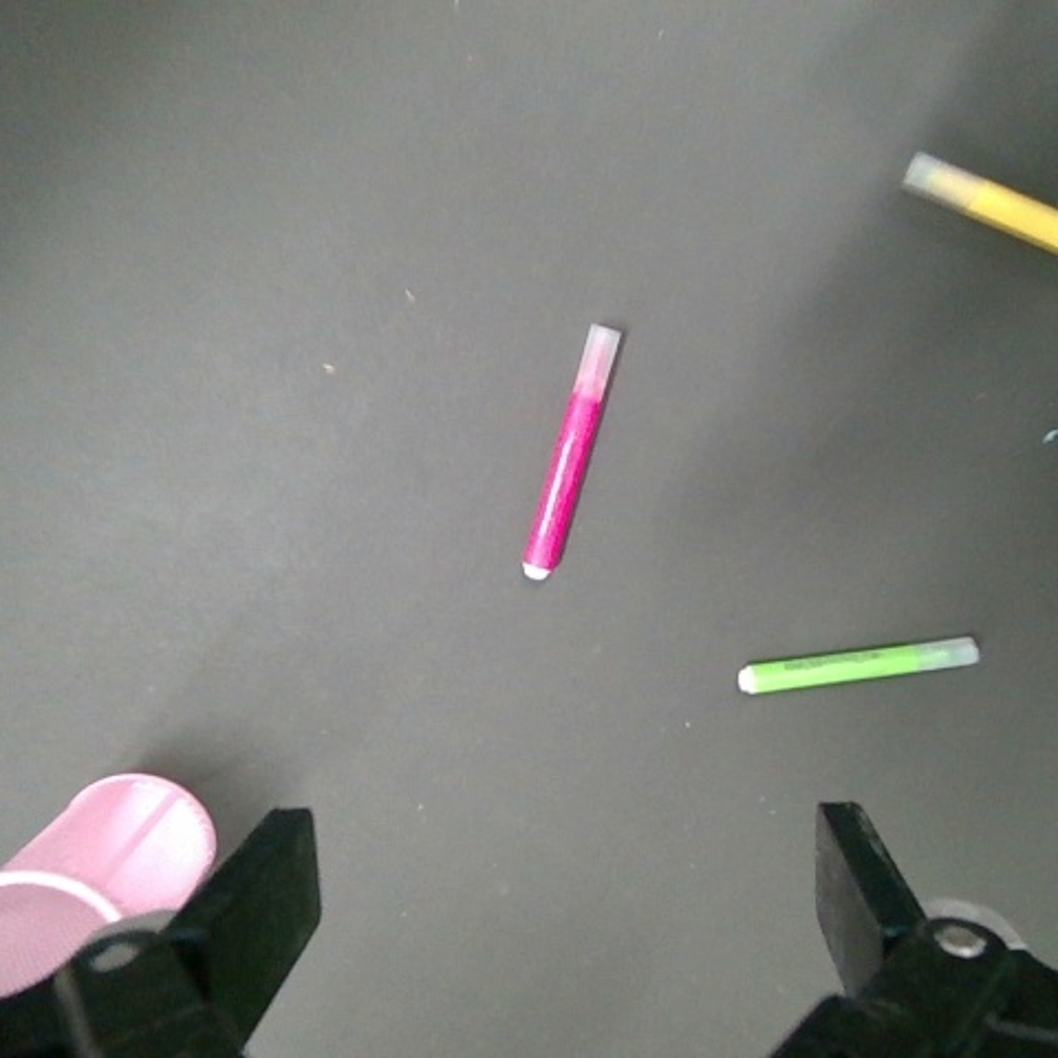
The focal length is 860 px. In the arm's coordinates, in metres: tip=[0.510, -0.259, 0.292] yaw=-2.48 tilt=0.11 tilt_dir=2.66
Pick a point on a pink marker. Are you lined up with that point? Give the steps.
Pink marker: pixel (585, 406)
Where the gripper would land: (578, 550)
Gap right in the picture: about 0.005 m
Gap up in the picture: about 0.076 m
Picture right, in the arm's axes = (cos(yaw), sin(yaw)) = (cos(-2.48), sin(-2.48)) = (-0.789, -0.614)
Picture up, in the arm's axes = (-sin(yaw), cos(yaw)) = (0.614, -0.789)
Move = gap right * picture right + gap up * picture up = 0.005 * (-0.789, -0.614) + 0.076 * (0.614, -0.789) = (0.043, -0.063) m
Goal = tip + move = (0.510, -0.259) + (0.043, -0.063) = (0.553, -0.322) m
Distance to move = sqrt(0.043^2 + (-0.063)^2) = 0.076 m
Lined up (within 0.02 m)? 0.076 >= 0.02, so no
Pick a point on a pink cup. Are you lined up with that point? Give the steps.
Pink cup: pixel (128, 849)
Where the gripper would land: (578, 550)
Gap right in the picture: about -0.225 m
Gap up in the picture: about -0.133 m
Picture right, in the arm's axes = (cos(yaw), sin(yaw)) = (cos(-2.48), sin(-2.48)) = (-0.789, -0.614)
Picture up, in the arm's axes = (-sin(yaw), cos(yaw)) = (0.614, -0.789)
Move = gap right * picture right + gap up * picture up = -0.225 * (-0.789, -0.614) + (-0.133) * (0.614, -0.789) = (0.096, 0.243) m
Goal = tip + move = (0.510, -0.259) + (0.096, 0.243) = (0.606, -0.016) m
Distance to move = sqrt(0.096^2 + 0.243^2) = 0.261 m
Lined up (within 0.02 m)? 0.261 >= 0.02, so no
